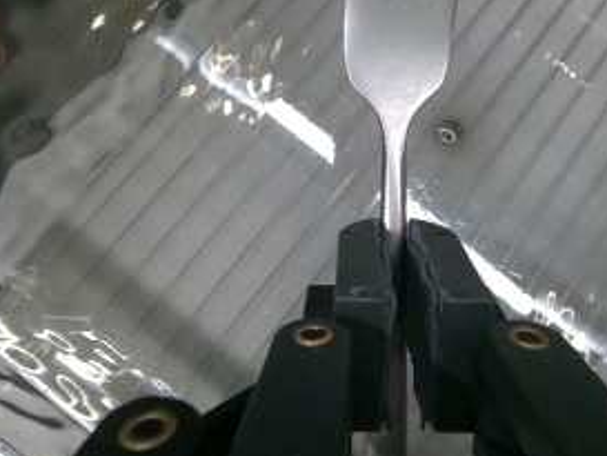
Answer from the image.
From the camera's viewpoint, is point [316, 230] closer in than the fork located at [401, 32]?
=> no
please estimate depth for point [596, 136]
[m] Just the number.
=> 0.143
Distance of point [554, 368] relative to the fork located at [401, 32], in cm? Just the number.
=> 6.8
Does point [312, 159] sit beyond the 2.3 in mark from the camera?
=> yes
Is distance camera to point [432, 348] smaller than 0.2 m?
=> yes
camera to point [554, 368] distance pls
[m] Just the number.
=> 0.060
